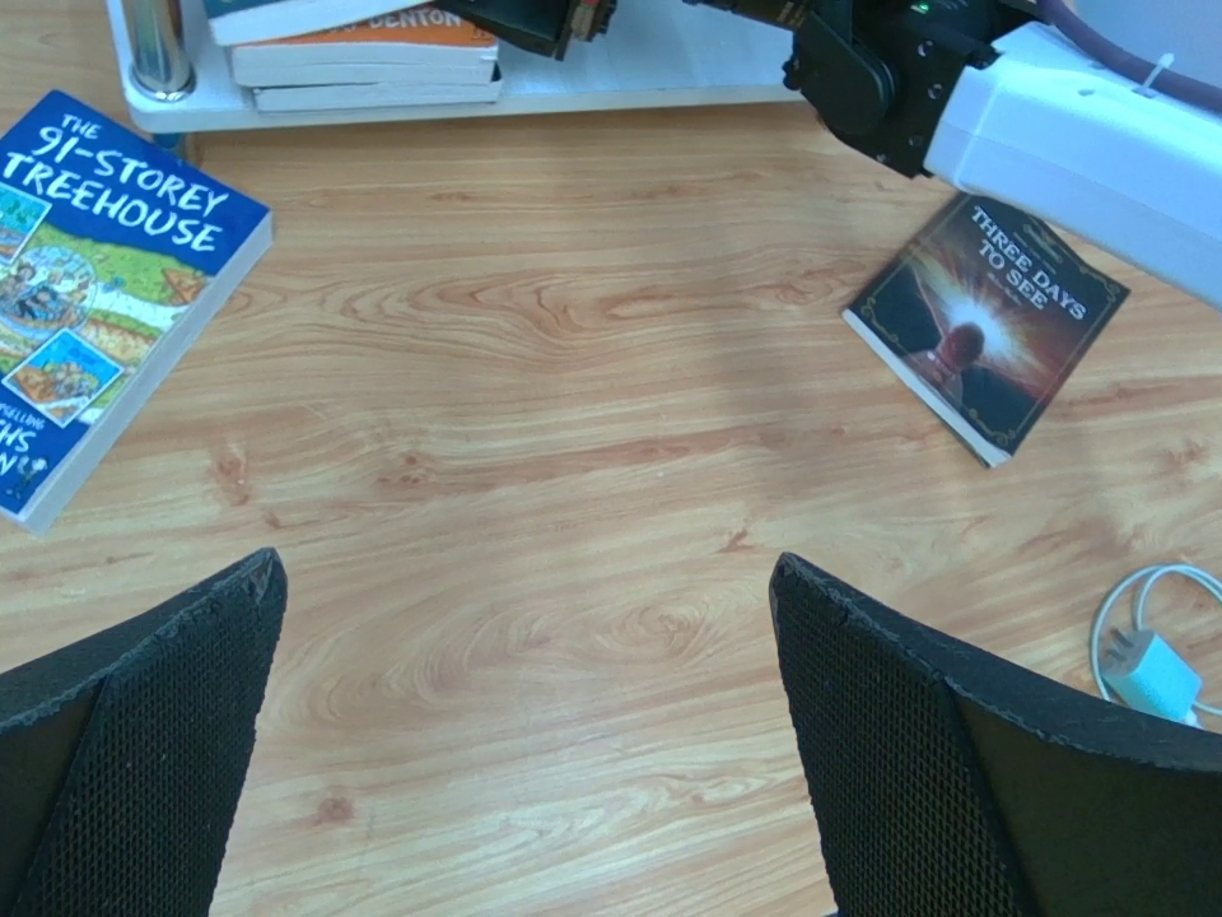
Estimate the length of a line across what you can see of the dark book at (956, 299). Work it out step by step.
Real span ≈ 14.8 cm
Edge pixels: (898, 254), (1064, 382)
Apparent span = √((1064 − 898)² + (382 − 254)²) = 210 px
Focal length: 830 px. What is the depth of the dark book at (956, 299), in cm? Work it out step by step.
Distance = focal length × real span / apparent span = 830 × 14.8 / 210 = 58.5 cm
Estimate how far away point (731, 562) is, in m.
0.48
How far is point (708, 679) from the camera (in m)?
0.46
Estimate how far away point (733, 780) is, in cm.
44.3
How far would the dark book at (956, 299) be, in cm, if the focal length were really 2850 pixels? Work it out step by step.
Distance = focal length × real span / apparent span = 2850 × 14.8 / 210 = 200.9 cm
